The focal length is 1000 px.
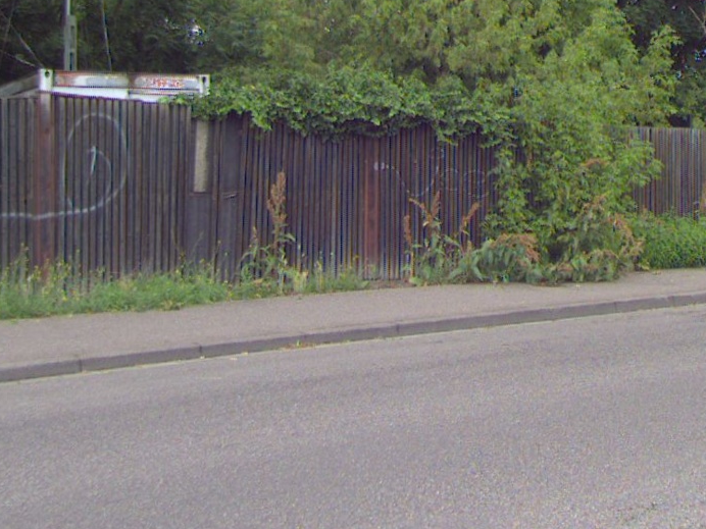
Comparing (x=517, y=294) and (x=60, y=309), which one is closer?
(x=60, y=309)

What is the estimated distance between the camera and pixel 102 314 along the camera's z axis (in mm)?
9296

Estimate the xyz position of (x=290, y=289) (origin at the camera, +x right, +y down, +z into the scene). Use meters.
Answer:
(-0.66, 0.25, 10.88)

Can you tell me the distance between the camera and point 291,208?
11711 millimetres

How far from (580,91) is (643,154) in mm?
1182

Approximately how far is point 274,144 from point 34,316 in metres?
3.44

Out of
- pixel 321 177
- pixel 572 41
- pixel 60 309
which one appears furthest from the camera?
pixel 572 41

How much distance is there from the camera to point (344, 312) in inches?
378

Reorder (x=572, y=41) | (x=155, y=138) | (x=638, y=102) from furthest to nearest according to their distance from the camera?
(x=638, y=102) → (x=572, y=41) → (x=155, y=138)

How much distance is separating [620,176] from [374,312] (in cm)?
602

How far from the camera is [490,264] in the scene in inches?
494

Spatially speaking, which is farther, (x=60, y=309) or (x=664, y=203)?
(x=664, y=203)

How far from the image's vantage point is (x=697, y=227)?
48.9 feet

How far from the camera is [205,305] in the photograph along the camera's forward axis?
9.88 m

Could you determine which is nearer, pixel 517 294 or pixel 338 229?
pixel 517 294

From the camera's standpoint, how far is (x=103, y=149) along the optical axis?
10.3m

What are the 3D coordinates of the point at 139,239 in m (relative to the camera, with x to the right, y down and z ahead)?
(-2.23, -0.26, 10.63)

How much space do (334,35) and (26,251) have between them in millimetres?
8583

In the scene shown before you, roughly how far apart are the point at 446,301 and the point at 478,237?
2313mm

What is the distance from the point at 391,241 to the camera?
12.6 metres

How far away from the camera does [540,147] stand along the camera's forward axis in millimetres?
13614

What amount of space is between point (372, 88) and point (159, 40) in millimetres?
21606

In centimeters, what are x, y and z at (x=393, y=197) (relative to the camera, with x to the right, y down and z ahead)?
(52, -82, 1262)
